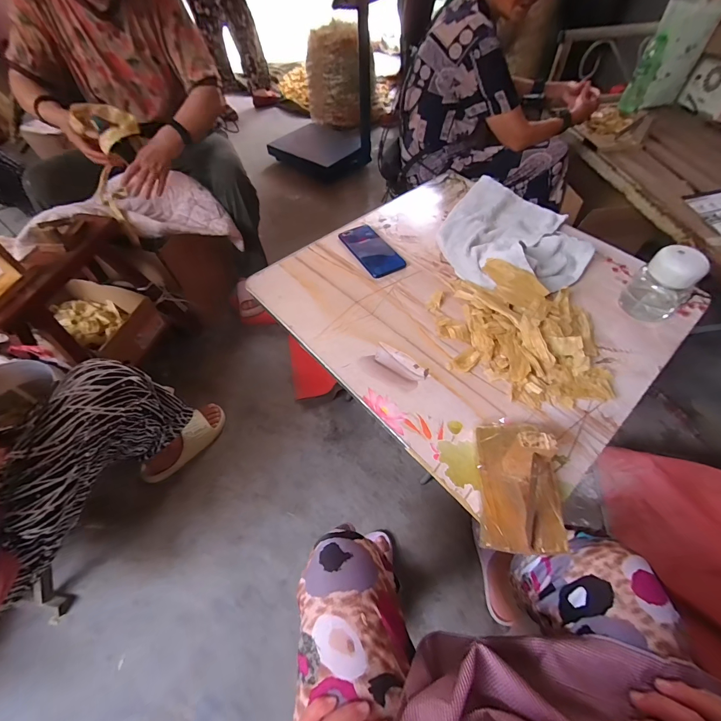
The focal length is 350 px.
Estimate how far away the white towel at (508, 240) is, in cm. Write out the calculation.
Opposite edges: (447, 215), (579, 280)
True size ≈ 28.7 cm
Apparent size = √((579 - 447)² + (280 - 215)²) = 147 px
Depth = focal length · true size / apparent size = 350 · 28.7 / 147 = 68.3 cm
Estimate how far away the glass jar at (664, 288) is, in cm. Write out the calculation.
Opposite edges: (631, 316), (698, 250)
True size ≈ 15.0 cm
Apparent size = √((698 - 631)² + (316 - 250)²) = 94 px
Depth = focal length · true size / apparent size = 350 · 15.0 / 94 = 55.9 cm
